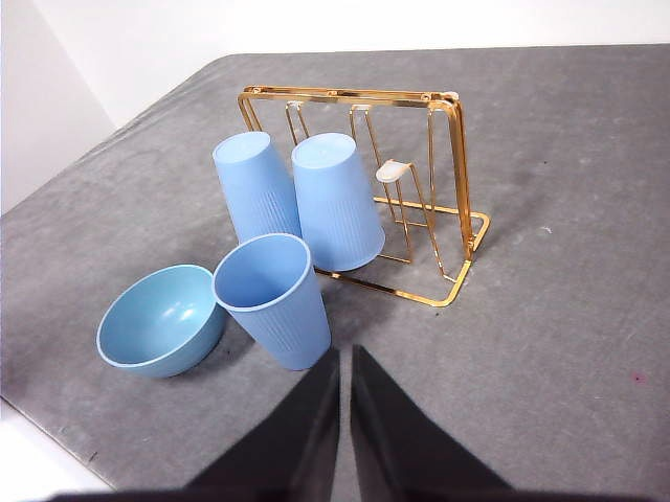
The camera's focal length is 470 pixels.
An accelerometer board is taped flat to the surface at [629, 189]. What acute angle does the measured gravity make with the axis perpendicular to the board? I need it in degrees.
0°

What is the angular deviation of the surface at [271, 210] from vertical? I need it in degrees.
9°

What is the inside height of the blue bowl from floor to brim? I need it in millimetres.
48 millimetres

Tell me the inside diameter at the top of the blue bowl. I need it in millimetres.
114 millimetres

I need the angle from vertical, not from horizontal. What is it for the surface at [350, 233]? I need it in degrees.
7°

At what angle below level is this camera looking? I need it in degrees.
42°

